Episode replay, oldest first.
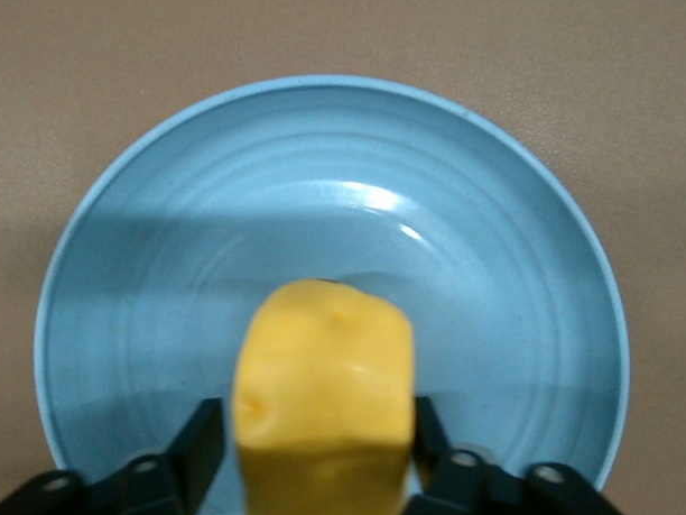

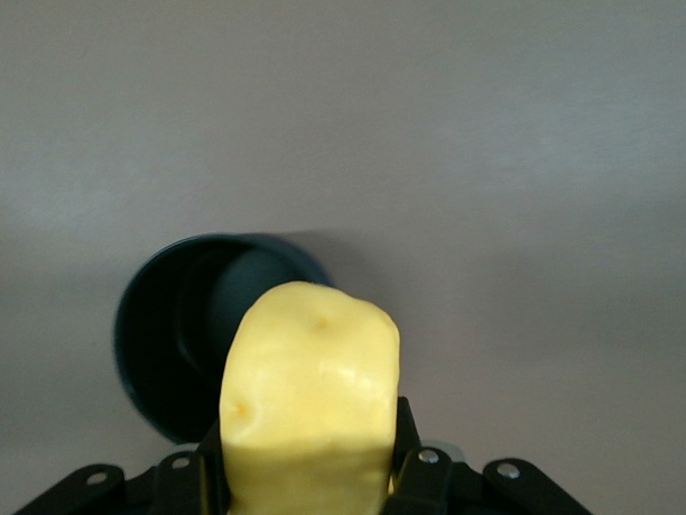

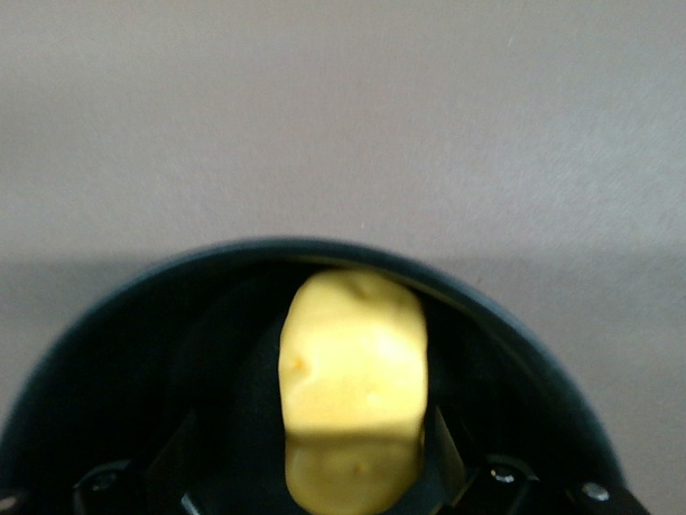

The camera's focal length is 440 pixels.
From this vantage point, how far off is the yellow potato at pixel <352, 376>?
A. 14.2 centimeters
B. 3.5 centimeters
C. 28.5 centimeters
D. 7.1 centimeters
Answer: A
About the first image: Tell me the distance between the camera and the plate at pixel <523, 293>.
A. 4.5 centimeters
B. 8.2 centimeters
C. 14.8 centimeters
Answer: C
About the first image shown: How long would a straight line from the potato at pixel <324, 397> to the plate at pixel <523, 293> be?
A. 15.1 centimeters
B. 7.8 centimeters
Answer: B
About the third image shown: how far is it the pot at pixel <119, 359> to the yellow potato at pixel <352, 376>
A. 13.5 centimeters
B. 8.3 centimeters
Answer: B
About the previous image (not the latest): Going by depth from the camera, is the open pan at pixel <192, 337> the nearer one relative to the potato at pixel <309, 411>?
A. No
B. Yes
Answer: A
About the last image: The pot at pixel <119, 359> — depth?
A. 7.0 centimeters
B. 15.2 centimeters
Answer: B
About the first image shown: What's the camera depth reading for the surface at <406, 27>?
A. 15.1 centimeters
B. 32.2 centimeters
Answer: A
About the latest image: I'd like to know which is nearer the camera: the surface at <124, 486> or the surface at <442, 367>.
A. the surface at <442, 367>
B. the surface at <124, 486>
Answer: B
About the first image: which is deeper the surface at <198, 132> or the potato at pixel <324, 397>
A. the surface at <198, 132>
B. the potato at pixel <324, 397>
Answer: A
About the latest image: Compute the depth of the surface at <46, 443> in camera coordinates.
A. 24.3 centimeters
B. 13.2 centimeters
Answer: B
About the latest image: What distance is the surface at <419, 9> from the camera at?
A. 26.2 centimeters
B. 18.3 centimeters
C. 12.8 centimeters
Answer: B
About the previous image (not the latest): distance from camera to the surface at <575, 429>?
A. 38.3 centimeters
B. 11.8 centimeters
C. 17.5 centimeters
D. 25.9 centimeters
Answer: A
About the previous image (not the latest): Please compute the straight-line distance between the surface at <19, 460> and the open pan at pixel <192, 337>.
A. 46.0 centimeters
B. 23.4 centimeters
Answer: B
